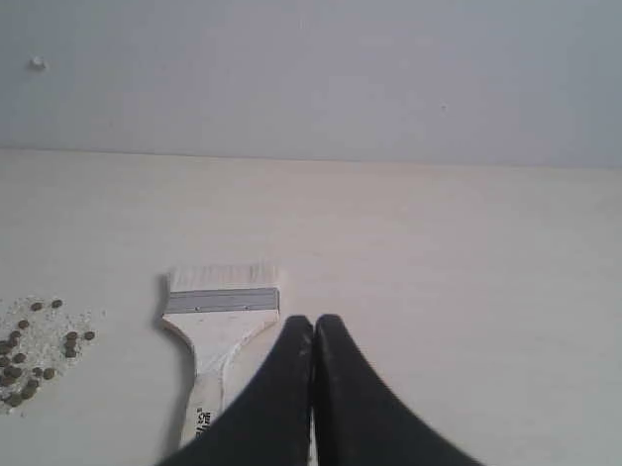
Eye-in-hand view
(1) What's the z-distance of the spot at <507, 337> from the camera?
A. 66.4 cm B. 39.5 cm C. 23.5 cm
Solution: B. 39.5 cm
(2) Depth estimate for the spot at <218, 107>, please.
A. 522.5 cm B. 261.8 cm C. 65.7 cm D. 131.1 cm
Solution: C. 65.7 cm
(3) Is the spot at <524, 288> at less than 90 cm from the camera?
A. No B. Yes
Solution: B. Yes
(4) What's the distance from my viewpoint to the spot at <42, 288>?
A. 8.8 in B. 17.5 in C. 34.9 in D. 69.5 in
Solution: B. 17.5 in
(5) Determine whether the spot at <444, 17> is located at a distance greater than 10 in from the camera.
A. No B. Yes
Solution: B. Yes
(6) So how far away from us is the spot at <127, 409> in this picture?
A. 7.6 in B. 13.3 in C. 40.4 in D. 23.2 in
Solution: B. 13.3 in
